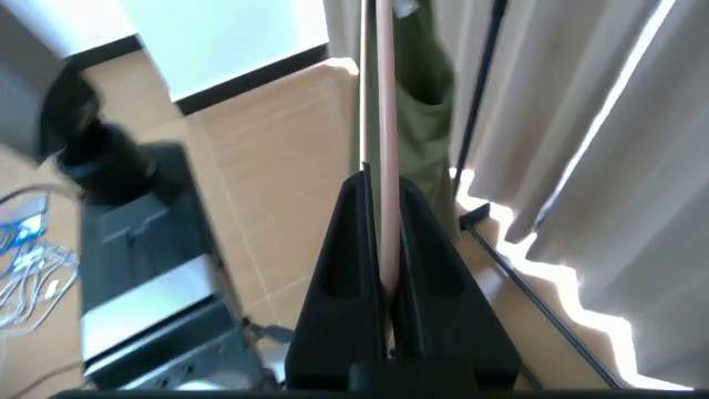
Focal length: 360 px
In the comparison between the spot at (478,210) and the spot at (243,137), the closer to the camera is the spot at (478,210).
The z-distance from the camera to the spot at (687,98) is twenty-two inches.
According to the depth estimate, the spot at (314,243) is fifty inches from the camera.
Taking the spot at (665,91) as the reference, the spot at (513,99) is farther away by eleven inches.
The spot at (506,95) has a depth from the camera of thirty-four inches.
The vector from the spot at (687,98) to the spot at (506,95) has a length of fourteen inches.
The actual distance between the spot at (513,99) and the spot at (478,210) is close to sixteen inches.
